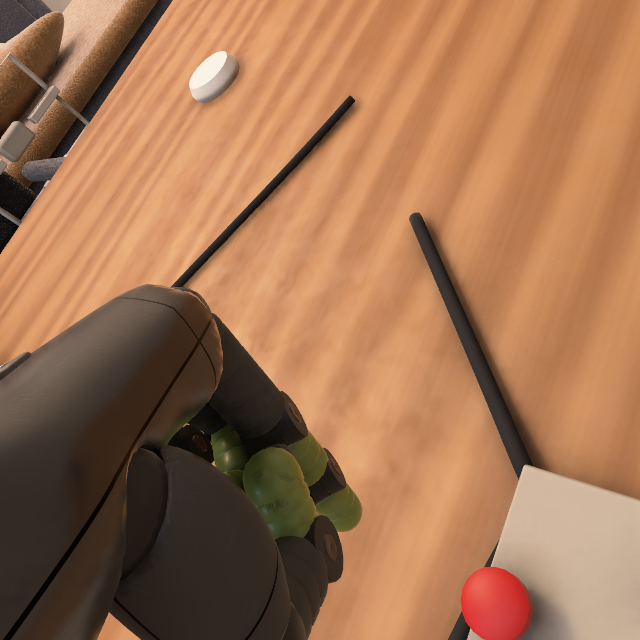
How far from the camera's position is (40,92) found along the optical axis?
6.927ft

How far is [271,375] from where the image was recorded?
0.53 m

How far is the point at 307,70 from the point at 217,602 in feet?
2.58

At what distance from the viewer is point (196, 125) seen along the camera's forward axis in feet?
2.92

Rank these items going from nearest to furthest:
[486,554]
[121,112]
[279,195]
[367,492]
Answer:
[486,554], [367,492], [279,195], [121,112]

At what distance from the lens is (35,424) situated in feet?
0.27

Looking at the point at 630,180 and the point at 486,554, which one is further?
the point at 630,180

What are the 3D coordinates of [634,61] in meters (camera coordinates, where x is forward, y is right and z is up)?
(0.473, 0.264, 0.217)

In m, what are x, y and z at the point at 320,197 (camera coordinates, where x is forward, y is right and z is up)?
(0.620, 0.001, 0.135)

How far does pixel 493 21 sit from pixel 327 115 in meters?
0.21

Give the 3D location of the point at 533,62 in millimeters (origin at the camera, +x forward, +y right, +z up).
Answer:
(539, 205, 247)

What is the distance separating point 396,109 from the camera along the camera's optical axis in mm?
622

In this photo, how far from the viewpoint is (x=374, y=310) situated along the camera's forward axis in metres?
0.50

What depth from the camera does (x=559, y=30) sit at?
54.1 centimetres

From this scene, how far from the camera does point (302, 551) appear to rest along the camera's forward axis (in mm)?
138

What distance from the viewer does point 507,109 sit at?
0.53m

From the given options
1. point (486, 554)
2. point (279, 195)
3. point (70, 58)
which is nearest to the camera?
point (486, 554)

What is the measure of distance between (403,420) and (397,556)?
9.7cm

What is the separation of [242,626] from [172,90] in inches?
41.89

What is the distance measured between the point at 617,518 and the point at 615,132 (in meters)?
0.30

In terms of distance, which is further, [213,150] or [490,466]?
[213,150]

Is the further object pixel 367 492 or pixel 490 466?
pixel 367 492
